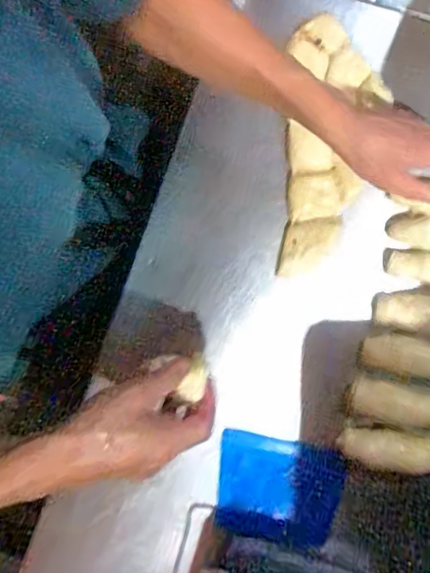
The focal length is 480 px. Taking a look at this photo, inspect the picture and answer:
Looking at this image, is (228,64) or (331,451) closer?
(228,64)

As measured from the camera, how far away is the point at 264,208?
0.541m

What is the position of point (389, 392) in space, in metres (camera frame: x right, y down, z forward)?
(0.181, 0.096, 0.528)

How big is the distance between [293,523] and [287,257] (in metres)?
0.248

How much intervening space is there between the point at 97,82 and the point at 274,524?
455 mm

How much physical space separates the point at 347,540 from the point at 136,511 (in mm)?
210

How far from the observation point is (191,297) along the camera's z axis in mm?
551

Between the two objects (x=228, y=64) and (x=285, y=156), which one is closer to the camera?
(x=228, y=64)

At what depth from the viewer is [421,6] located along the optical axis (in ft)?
1.568

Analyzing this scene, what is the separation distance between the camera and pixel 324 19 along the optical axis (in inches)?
18.33

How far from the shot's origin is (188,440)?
1.479 ft

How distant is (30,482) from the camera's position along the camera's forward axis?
42.4 centimetres

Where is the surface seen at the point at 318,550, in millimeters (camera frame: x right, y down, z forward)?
(104, 227, 543)

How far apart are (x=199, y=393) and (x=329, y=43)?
379 mm

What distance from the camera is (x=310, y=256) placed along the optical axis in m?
0.513

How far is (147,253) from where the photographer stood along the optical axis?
55.0cm

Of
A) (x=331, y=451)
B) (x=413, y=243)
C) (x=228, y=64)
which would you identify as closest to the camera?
(x=228, y=64)

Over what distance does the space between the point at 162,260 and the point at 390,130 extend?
286mm

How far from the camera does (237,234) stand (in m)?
0.550

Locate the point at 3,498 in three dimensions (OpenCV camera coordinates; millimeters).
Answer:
(-142, 131, 424)

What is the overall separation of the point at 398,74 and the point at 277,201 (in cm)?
23.9

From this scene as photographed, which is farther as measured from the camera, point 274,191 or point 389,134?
point 274,191

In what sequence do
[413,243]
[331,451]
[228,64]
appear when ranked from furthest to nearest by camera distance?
[331,451], [413,243], [228,64]
